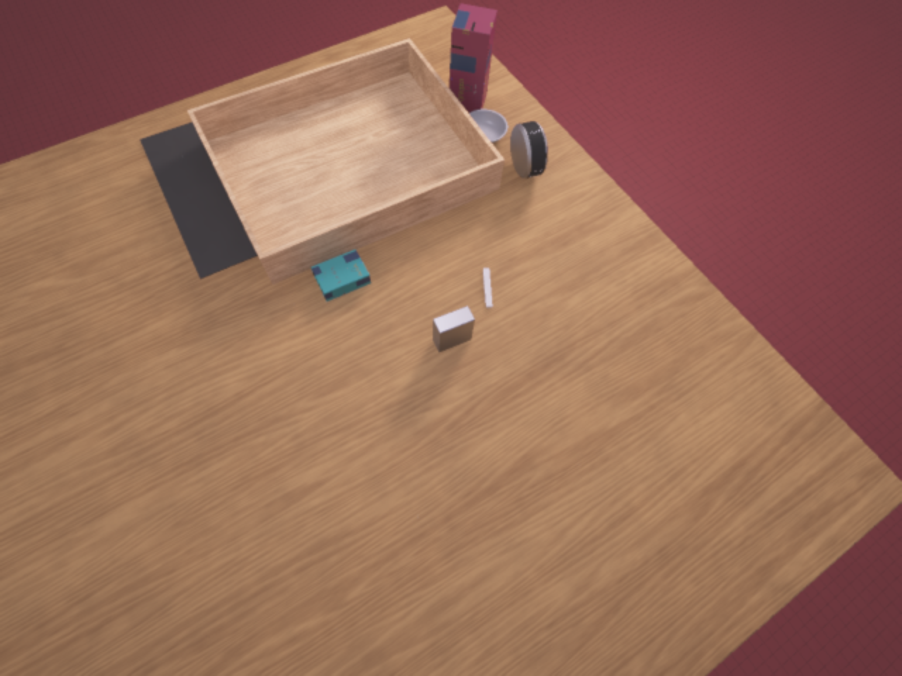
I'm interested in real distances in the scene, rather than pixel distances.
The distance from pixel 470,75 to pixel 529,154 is 183mm.
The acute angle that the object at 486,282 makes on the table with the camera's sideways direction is 88 degrees.
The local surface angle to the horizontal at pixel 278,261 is 90 degrees.
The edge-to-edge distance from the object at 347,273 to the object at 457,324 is 130mm.
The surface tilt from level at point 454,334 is 89 degrees.
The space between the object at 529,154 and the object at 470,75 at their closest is 94mm.
